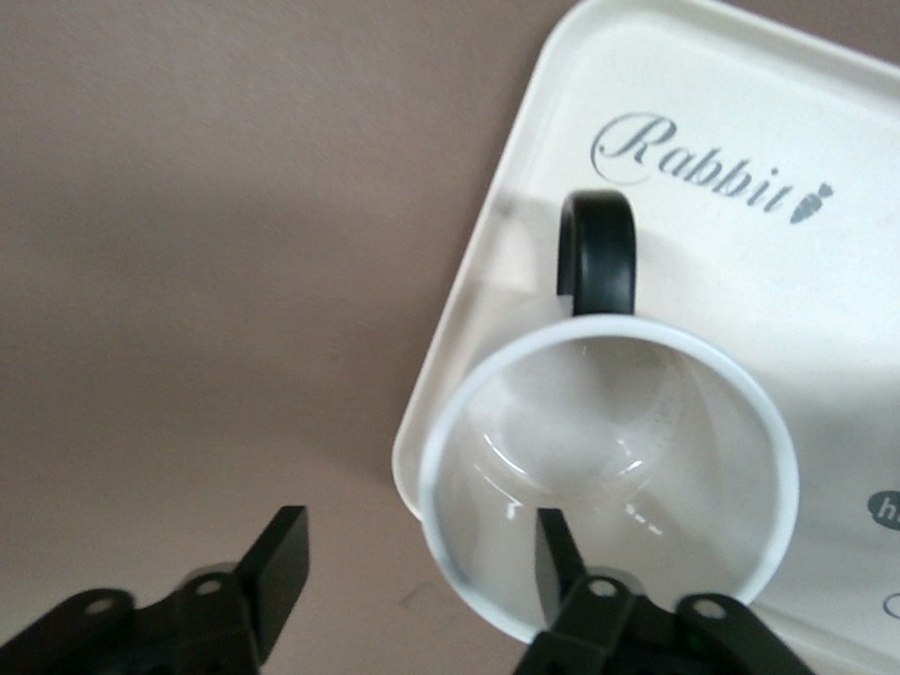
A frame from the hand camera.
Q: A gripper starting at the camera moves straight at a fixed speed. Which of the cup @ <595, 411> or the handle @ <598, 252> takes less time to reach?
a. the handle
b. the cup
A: a
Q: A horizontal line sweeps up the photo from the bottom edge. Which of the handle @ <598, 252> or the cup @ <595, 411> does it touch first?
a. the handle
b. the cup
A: b
